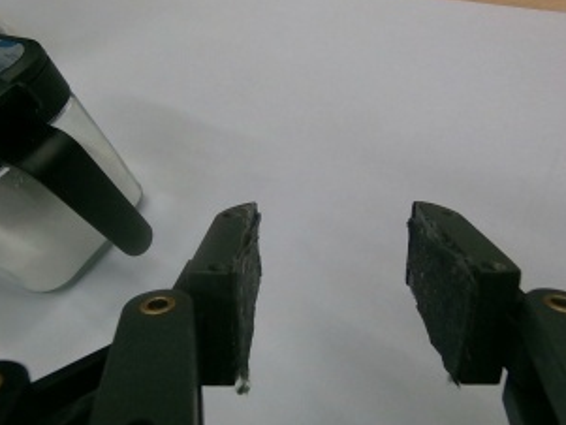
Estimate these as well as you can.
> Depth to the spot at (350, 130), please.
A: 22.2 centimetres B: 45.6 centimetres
A
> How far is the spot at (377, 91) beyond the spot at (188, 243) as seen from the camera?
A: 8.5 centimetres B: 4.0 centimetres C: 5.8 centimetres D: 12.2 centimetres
B
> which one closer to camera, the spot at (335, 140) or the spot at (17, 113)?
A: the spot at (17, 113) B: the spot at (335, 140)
A
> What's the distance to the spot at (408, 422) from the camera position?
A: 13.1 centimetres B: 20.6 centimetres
A
